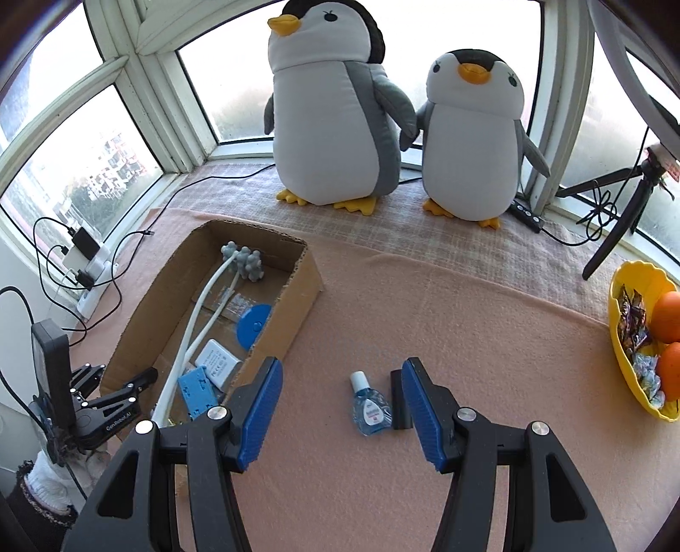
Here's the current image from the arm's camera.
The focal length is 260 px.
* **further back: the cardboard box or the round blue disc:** round blue disc
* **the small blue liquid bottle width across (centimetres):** 2.6
